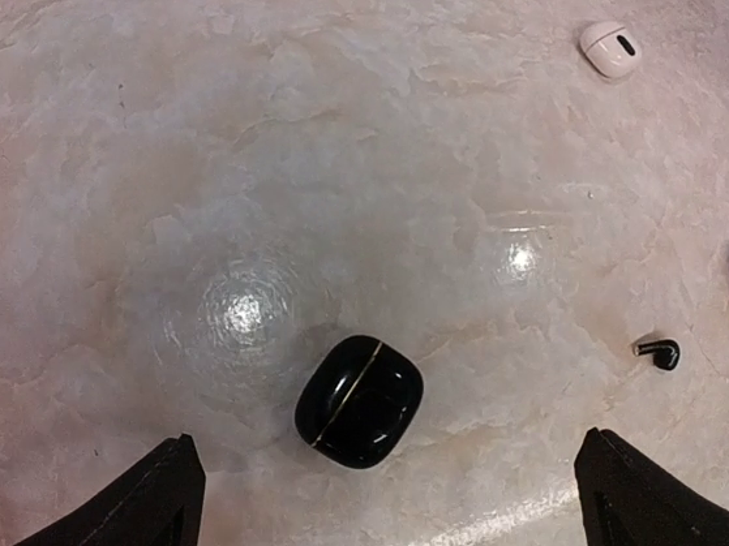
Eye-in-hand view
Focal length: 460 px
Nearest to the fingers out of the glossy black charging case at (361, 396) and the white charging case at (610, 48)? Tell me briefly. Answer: It's the glossy black charging case that's closer.
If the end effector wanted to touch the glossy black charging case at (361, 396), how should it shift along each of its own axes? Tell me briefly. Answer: Shift 0.9 cm left, 4.6 cm down and 6.7 cm forward.
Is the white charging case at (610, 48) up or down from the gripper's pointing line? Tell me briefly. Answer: Go up.
